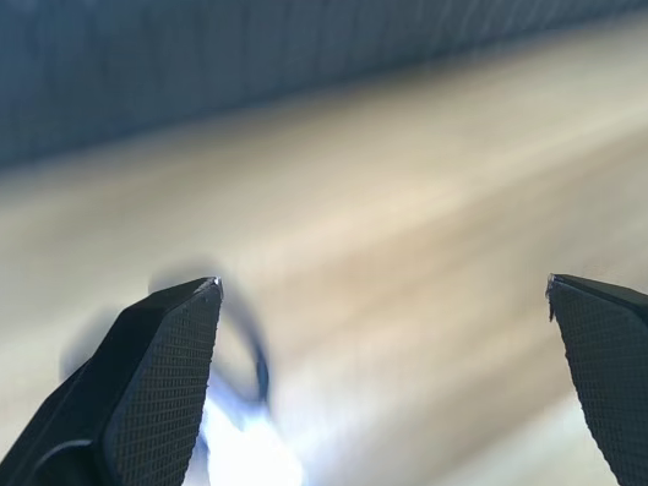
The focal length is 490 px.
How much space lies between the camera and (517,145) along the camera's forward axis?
1.131ft

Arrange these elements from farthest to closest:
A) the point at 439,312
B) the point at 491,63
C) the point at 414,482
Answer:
the point at 491,63 → the point at 439,312 → the point at 414,482

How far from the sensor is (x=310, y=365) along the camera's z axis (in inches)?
9.71

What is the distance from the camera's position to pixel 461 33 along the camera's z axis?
13.55 inches

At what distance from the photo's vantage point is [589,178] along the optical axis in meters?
0.336

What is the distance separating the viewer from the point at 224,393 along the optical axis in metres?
0.236

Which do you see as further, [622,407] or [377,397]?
[377,397]

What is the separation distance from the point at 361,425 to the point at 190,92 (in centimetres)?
20.3

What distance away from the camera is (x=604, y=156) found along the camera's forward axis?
350mm

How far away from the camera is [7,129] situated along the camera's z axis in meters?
0.247

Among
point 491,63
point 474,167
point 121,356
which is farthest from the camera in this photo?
point 491,63

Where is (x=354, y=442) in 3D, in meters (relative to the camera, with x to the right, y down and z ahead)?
(0.015, 0.095, 0.230)

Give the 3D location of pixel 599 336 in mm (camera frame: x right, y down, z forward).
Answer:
(49, 17, 84)

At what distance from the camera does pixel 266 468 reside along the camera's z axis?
22.1 centimetres

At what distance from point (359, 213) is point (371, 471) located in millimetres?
145

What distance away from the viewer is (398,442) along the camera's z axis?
231mm

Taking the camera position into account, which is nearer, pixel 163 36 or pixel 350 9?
pixel 163 36

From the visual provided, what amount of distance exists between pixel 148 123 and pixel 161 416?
0.798ft

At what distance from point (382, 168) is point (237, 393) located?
0.550 feet

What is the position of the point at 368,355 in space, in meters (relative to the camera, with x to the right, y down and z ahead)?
(0.023, 0.059, 0.252)

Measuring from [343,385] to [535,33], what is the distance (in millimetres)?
328

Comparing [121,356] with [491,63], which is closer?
[121,356]

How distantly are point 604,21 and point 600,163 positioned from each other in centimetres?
16.6
